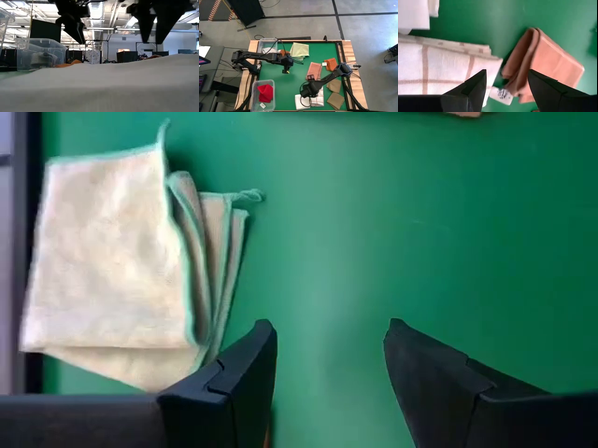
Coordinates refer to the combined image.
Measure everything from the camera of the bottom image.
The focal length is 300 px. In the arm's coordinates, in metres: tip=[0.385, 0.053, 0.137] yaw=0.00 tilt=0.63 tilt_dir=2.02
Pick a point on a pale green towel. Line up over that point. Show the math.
Pale green towel: pixel (122, 280)
Going straight down, the gripper lands at: (368, 341)
Error right in the image ≈ -0.210 m
Error up in the image ≈ 0.056 m
Image right, in the arm's axes = (cos(yaw), sin(yaw)) = (cos(0.00), sin(0.00)) = (1.000, 0.000)
Image up, in the arm's axes = (-sin(yaw), cos(yaw)) = (0.000, 1.000)
Move = error right * image right + error up * image up = -0.210 * (1.000, 0.000) + 0.056 * (0.000, 1.000) = (-0.210, 0.056) m
New position = tip + move = (0.385, 0.053) + (-0.210, 0.056) = (0.175, 0.109) m
Length of the move = sqrt((-0.210)^2 + 0.056^2) = 0.217 m
Lined up to begin with (within 0.02 m)? 0.217 >= 0.02, so no
